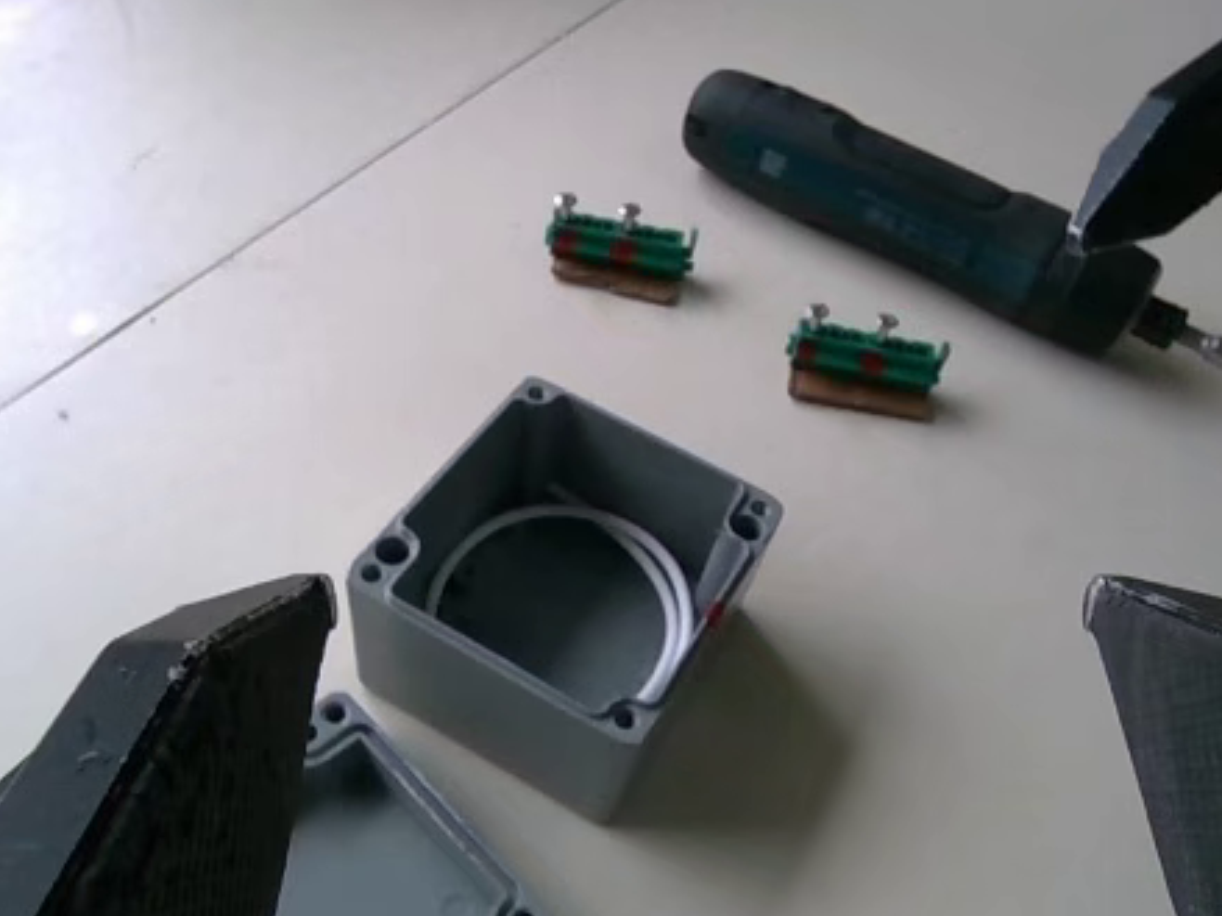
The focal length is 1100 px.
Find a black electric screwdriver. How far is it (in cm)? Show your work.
Pixel: (894, 179)
Endpoints: (982, 305), (1033, 199)
Apparent span = √((1033 - 982)² + (305 - 199)²) = 118 px
True span ≈ 3.8 cm
Depth = focal length · true span / apparent span = 1100 · 3.8 / 118 = 35.4 cm
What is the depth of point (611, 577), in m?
0.29
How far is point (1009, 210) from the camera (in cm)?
36.7
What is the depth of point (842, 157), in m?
0.38
